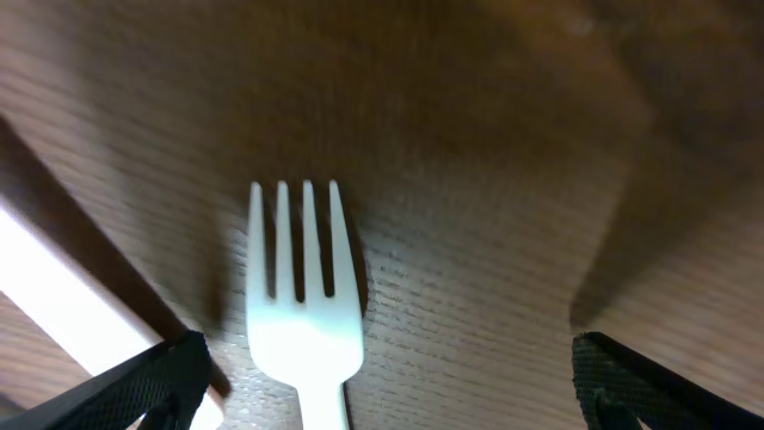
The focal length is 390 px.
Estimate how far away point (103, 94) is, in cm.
7.0
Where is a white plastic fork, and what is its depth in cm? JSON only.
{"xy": [306, 335], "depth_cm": 8.8}
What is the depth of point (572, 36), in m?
0.07
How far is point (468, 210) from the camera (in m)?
0.08
